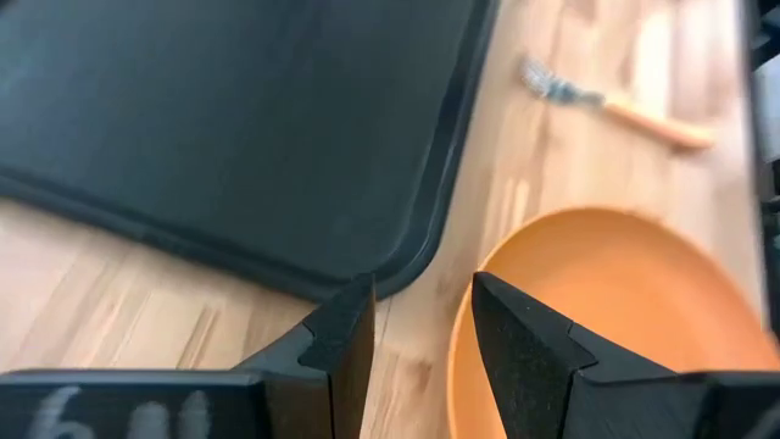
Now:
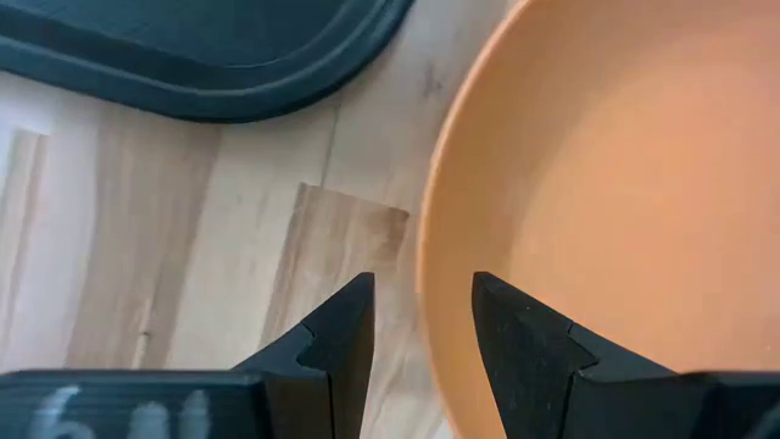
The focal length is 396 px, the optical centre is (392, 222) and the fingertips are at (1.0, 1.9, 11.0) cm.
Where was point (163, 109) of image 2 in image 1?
[295, 292]
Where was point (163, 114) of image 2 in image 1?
[295, 295]
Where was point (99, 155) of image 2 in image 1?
[250, 323]
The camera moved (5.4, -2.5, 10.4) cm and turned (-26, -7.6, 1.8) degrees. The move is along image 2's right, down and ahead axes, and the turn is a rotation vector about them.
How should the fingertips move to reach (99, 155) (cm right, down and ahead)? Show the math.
Match in image 1: (250, 323)
Lens distortion: small
Without the rotation = (250, 323) rotated by (26, 7.6, -1.8) degrees = (309, 143)
Shift in x = 309 - 99 = 210 px
Pixels from centre = 309 - 392 = -83 px
Depth = (focal length × move right - pixels from centre × move ahead) / shift = (396 × 5.4 - (-83) × 10.4) / 210 = (2138.4 - (-863.2)) / 210 = 3001.6 / 210 = 14.3 cm
Right of the camera = (x - centre x) × depth / focal length = (99 - 392) × 14.3 / 396 = -10.6 cm
Down from the camera = (y - centre y) × depth / focal length = (155 - 222) × 14.3 / 396 = -2.4 cm
From the fingertips = (right, down, depth) - fingertips = (-10.6, -2.4, 14.3) - (1.0, 1.9, 11.0) = (-11.6, -4.3, 3.3) cm
If I closed now, would that point be between the fingertips? no
